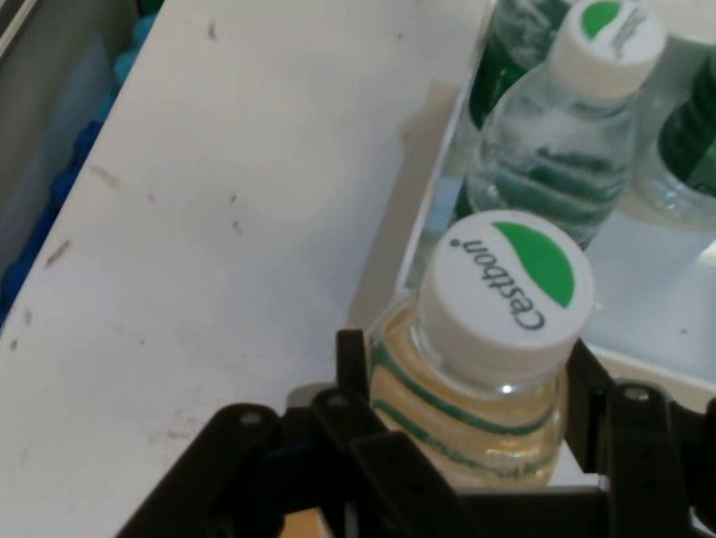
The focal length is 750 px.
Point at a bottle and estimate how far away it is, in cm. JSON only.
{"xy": [554, 154], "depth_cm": 27.0}
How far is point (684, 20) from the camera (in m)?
0.512
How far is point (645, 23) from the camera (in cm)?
24.2
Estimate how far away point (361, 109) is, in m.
0.470
